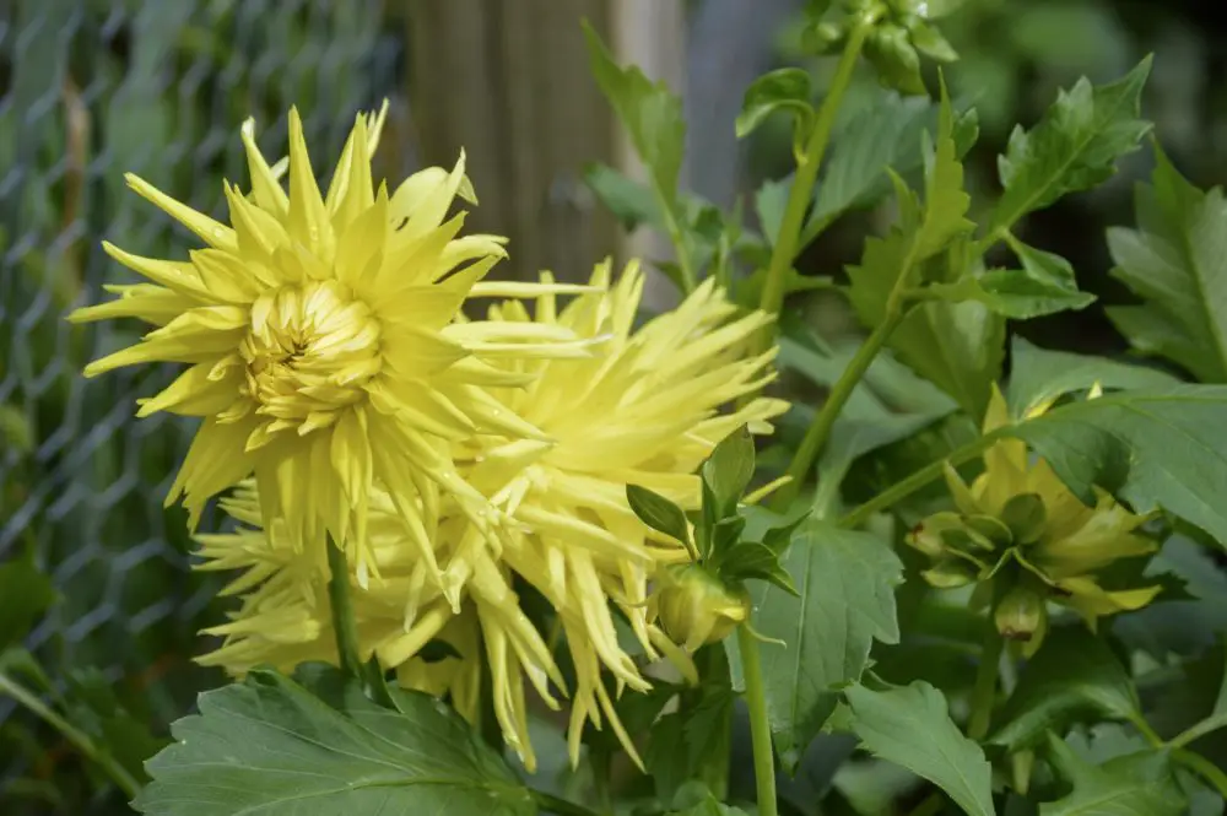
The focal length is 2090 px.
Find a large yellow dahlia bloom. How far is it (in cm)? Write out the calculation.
Pixel: (545, 509)
Edge pixels: (236, 671), (766, 318)
Size in pixels = √((766 − 236)² + (671 − 318)²) = 637 px
True size ≈ 18.8 cm
Distance from the camera = focal length × true size / size in pixels = 2090 × 18.8 / 637 = 61.7 cm
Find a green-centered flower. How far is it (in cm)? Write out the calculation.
Pixel: (1033, 542)
Edge pixels: (950, 491), (1151, 599)
Size in pixels = √((1151 − 950)² + (599 − 491)²) = 228 px
True size ≈ 7.0 cm
Distance from the camera = focal length × true size / size in pixels = 2090 × 7.0 / 228 = 64.2 cm
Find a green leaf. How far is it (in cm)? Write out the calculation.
Pixel: (931, 324)
Edge pixels: (944, 101), (973, 415)
Size in pixels = √((973 − 944)² + (415 − 101)²) = 315 px
True size ≈ 10.1 cm
Distance from the camera = focal length × true size / size in pixels = 2090 × 10.1 / 315 = 67.0 cm
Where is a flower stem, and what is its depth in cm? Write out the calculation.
Pixel: (809, 177)
Edge pixels: (760, 349), (868, 15)
Size in pixels = √((868 − 760)² + (349 − 15)²) = 351 px
True size ≈ 11.1 cm
Distance from the camera = focal length × true size / size in pixels = 2090 × 11.1 / 351 = 66.1 cm
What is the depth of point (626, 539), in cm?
60.7
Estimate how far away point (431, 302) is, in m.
0.551
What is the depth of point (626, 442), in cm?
60.9
